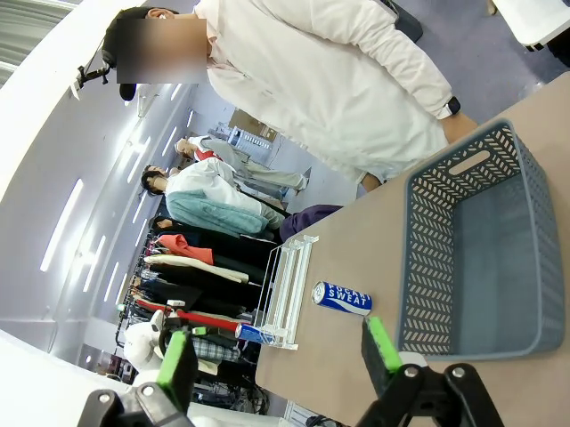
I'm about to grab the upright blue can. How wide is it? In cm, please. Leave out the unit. 5.0
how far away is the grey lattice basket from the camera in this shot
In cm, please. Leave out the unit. 47.6
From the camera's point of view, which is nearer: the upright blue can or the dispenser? upright blue can
